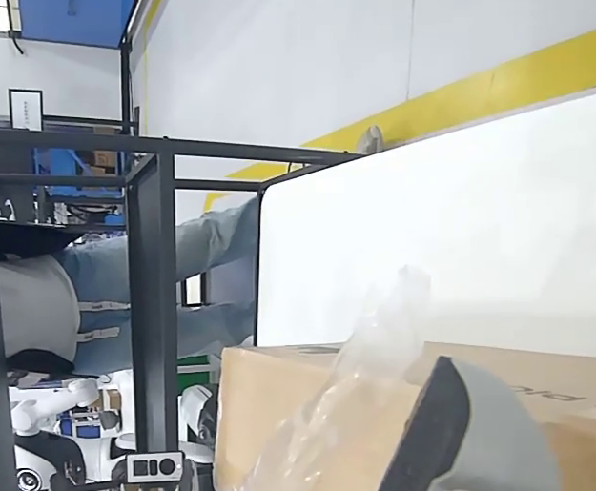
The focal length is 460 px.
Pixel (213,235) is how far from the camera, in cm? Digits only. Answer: 115.0
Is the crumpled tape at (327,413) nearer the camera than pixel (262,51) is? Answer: yes
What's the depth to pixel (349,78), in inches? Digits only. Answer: 58.3
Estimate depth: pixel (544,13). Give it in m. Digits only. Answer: 0.987
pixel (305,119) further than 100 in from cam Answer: no
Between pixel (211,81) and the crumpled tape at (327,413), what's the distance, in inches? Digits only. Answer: 95.1
